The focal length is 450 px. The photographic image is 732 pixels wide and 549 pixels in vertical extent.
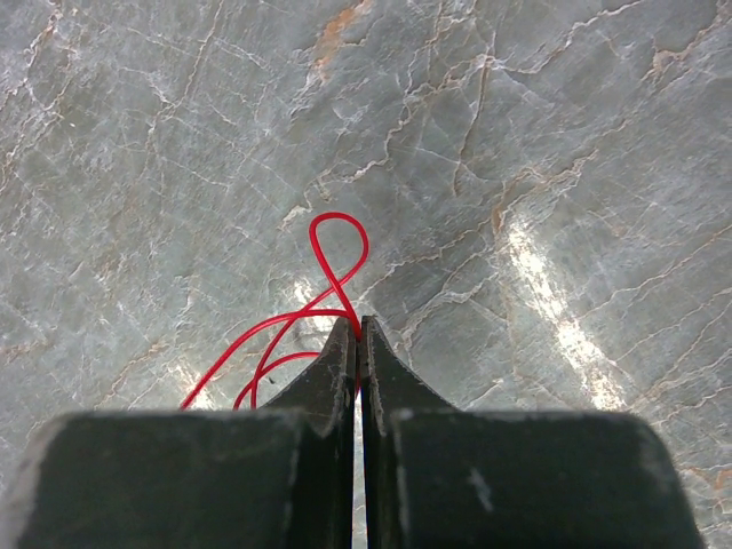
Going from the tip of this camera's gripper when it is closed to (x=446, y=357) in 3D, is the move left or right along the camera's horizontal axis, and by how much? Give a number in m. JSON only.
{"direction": "right", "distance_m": 0.034}

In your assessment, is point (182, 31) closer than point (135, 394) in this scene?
Yes

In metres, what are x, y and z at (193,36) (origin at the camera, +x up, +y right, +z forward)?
(0.091, -0.065, 0.169)

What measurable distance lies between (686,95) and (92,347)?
252mm

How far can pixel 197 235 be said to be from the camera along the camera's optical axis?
0.598 ft

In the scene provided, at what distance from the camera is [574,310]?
0.515 ft

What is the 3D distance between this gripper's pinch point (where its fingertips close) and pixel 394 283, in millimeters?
28

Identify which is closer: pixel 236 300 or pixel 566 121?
pixel 566 121

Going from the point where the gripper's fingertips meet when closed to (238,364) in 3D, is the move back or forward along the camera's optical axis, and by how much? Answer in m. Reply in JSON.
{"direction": "forward", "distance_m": 0.039}

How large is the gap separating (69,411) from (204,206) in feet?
0.411

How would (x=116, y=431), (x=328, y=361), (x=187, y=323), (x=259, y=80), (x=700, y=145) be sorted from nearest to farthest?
(x=116, y=431), (x=328, y=361), (x=700, y=145), (x=259, y=80), (x=187, y=323)

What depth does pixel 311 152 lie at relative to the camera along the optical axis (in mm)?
167

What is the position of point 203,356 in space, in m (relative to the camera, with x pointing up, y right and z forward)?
(-0.035, -0.069, 0.192)

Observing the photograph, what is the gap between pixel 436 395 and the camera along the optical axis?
8.5 centimetres

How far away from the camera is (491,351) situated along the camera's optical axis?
0.166 metres

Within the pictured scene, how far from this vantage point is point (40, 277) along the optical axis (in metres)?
0.202

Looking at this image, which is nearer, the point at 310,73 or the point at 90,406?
the point at 310,73

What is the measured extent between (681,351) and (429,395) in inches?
4.61

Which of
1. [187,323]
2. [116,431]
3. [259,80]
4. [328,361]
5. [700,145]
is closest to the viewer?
[116,431]

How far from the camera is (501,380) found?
16.7cm

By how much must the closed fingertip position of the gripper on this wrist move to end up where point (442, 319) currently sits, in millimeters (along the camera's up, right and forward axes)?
(2, 31, 18)

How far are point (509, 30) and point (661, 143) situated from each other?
0.062 metres

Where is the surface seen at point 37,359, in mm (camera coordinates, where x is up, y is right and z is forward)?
(-40, -156, 211)

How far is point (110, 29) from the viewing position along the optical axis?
17.5 cm

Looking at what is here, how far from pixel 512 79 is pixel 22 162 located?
206mm

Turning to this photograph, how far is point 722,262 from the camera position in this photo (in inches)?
5.71

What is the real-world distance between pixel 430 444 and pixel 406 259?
0.127 m
